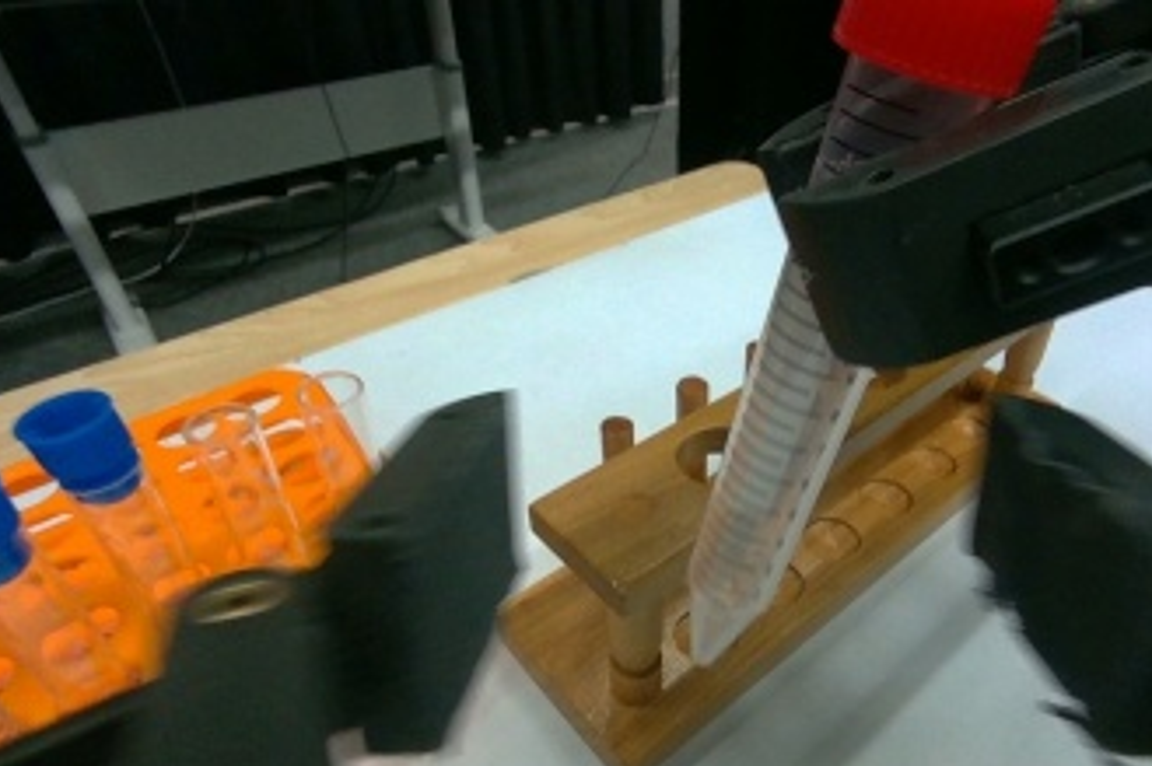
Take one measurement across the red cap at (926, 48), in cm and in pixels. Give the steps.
Physical size: about 1.9 cm
Edge pixels: (849, 48), (1034, 48)
Apparent size = 1034 - 849 = 185 px
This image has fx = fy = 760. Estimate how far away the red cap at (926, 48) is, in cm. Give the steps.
Depth = focal length * physical size / apparent size = 760 * 1.9 / 185 = 7.8 cm
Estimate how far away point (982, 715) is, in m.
0.229
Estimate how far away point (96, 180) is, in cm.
135.9
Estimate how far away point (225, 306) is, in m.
1.595
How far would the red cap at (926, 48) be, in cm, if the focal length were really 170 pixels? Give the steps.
Depth = focal length * physical size / apparent size = 170 * 1.9 / 185 = 1.7 cm
